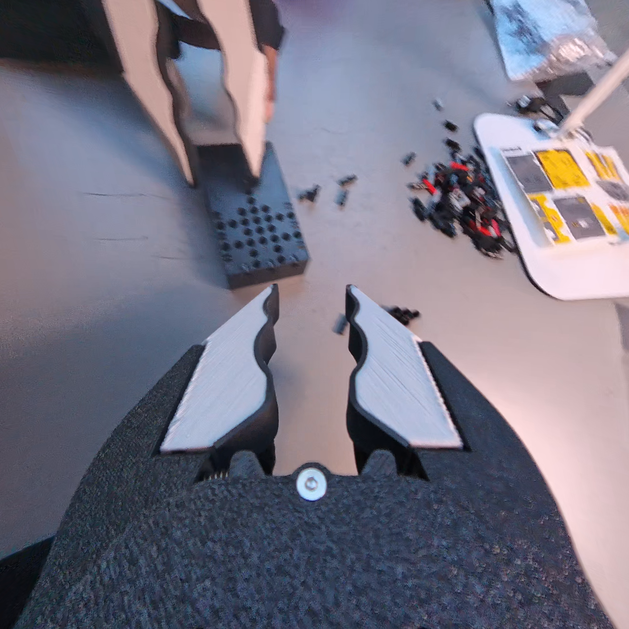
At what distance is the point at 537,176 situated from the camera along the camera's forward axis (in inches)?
10.73

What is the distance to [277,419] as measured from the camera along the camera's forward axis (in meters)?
0.08

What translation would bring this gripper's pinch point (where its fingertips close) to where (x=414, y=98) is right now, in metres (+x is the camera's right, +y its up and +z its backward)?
(0.111, 0.224, -0.139)

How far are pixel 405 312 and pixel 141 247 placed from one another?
19.6cm

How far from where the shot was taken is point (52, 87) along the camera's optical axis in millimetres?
208

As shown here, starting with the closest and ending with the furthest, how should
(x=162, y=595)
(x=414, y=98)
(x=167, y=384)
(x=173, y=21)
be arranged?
(x=162, y=595), (x=167, y=384), (x=173, y=21), (x=414, y=98)

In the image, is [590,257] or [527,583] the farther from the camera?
[590,257]

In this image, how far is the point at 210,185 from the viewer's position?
0.18 metres

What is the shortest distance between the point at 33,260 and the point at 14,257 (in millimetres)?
10

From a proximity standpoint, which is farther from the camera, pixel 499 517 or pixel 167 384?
pixel 167 384

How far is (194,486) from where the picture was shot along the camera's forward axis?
0.05 m

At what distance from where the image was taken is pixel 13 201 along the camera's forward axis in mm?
176

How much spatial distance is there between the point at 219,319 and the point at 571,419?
279 millimetres

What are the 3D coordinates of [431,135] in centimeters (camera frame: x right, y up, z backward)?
(12.3, 18.9, -27.8)

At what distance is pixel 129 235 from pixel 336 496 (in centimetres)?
20.9

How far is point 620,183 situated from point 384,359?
435 mm

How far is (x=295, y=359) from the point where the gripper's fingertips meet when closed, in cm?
5.5

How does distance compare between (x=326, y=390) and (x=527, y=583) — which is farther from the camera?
(x=326, y=390)

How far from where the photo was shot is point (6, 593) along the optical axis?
11.0cm

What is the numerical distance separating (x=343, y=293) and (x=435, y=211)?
0.12m

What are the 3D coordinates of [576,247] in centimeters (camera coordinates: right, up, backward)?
(24.7, 6.3, -24.9)

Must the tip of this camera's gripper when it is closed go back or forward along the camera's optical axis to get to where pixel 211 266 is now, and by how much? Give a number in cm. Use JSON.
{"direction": "forward", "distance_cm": 3.6}

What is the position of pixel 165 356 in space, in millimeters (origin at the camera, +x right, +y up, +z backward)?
(-93, -26, -165)

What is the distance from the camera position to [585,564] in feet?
0.57

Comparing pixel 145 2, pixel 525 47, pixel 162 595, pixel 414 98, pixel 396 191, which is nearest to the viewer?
pixel 162 595

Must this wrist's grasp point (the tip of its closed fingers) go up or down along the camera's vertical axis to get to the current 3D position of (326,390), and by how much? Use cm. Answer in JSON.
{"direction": "down", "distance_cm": 6.6}

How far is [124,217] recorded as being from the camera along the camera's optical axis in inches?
7.38
